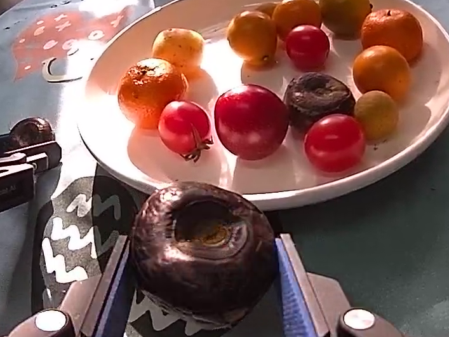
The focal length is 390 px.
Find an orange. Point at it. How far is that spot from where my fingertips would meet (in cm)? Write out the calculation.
Where the fingertips would meet: at (210, 255), depth ~ 12.9 cm
Orange: at (150, 83), depth ~ 23.1 cm
Ahead = object depth - fingertip depth = 23.1 - 12.9 = 10.2 cm
Right of the fingertips ~ -3.6 cm
Down from the fingertips ~ -7.5 cm
Total distance = sqrt(ahead**2 + right**2 + down**2) = sqrt(10.2**2 + (-3.6)**2 + (-7.5)**2) = 13.2 cm
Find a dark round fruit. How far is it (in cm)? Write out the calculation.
Position in the image: (203, 247)
Edge pixels: (133, 224), (274, 280)
Apparent size = sqrt((274 - 133)**2 + (280 - 224)**2) = 152 px
Actual size ~ 4.6 cm
Depth = focal length * actual size / apparent size = 390 * 4.6 / 152 = 11.8 cm
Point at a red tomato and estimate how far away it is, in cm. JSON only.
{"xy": [333, 144], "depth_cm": 18.0}
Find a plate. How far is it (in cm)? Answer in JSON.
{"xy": [425, 107], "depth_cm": 20.4}
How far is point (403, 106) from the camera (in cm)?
21.6
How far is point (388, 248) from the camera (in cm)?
16.4
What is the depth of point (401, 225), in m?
0.17
